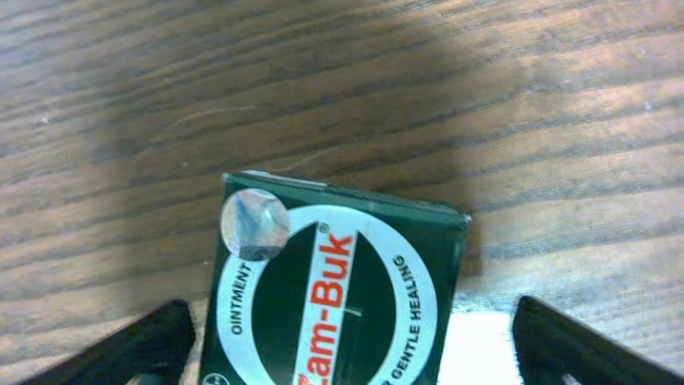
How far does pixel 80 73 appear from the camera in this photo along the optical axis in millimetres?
111

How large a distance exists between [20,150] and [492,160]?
15.6 centimetres

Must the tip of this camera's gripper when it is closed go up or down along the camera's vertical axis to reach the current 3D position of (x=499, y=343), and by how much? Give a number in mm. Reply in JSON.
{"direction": "down", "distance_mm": 17}

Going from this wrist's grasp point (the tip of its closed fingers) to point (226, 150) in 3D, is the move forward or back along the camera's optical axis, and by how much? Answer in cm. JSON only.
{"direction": "forward", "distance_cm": 1.7}

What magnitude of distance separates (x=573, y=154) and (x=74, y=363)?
0.14 meters

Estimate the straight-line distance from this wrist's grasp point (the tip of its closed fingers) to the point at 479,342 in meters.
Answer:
0.05

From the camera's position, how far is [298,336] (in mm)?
87

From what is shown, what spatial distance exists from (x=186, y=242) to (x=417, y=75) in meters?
0.09

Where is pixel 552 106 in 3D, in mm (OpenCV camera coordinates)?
(65, -27, 107)

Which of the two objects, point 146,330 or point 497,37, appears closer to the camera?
point 146,330

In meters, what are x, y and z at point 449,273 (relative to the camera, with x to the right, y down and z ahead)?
(0.026, 0.020, 0.085)

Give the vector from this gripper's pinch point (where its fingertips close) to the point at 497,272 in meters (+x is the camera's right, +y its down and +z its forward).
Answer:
(0.052, -0.008, 0.019)

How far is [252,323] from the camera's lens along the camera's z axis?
88mm

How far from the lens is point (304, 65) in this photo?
0.11 metres

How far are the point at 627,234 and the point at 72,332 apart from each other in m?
0.19

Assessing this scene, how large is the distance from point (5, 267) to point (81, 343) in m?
0.04

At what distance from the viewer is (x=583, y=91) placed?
0.11 meters

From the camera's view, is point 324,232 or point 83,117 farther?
point 83,117

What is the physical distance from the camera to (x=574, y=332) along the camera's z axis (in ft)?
0.23

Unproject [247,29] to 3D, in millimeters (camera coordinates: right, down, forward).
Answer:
(-30, -51, 108)

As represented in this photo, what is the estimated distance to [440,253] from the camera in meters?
0.09

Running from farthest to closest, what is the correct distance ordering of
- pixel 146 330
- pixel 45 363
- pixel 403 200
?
pixel 45 363 > pixel 403 200 > pixel 146 330

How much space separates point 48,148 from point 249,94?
2.79 inches

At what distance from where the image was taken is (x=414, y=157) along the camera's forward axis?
111 mm

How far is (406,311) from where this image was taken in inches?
3.38

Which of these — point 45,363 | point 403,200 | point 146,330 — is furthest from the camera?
point 45,363

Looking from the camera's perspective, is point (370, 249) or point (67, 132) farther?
point (67, 132)
